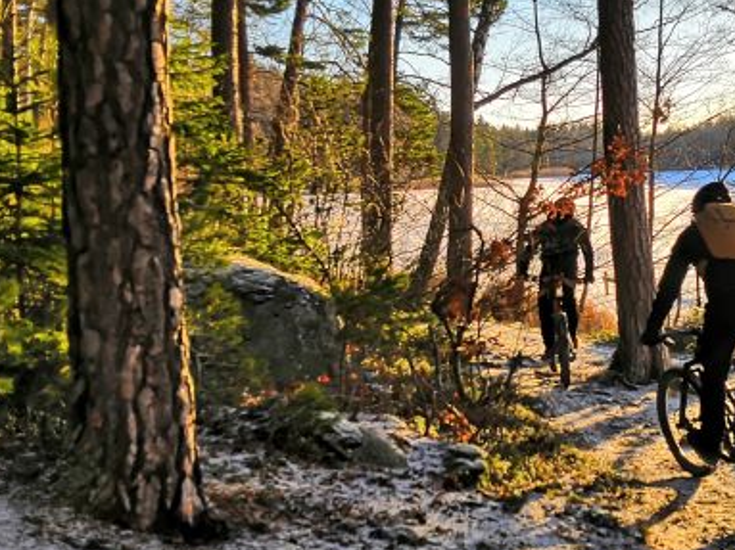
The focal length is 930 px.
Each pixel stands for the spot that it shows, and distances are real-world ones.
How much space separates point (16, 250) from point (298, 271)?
3.09 metres

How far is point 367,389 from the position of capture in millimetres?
7017

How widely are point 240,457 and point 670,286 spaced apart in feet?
9.39

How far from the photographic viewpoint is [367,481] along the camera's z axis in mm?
5381

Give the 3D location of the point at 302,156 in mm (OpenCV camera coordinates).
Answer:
(-512, -988, 7970)

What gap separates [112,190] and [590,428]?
4788mm

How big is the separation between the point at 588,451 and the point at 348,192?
3106 mm

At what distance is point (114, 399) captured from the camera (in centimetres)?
432

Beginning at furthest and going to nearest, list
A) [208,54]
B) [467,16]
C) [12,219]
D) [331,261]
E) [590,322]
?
[590,322], [467,16], [331,261], [208,54], [12,219]

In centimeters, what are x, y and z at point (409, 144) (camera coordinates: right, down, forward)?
(65, -188, 1358)

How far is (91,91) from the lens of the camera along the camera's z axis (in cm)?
416

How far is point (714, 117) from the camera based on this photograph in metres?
21.9

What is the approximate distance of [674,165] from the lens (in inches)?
1200

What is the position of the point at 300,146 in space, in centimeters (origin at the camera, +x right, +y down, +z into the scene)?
(-56, -114, 851)

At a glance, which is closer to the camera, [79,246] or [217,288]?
[79,246]

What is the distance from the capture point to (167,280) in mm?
4330

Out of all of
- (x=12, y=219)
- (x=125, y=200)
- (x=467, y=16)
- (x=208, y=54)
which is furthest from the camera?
(x=467, y=16)

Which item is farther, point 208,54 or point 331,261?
point 331,261

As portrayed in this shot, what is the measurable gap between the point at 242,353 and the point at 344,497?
157 centimetres

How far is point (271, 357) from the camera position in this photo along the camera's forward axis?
6720 mm

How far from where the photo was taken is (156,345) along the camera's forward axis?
4.33 m

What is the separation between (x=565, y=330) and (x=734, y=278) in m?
3.56
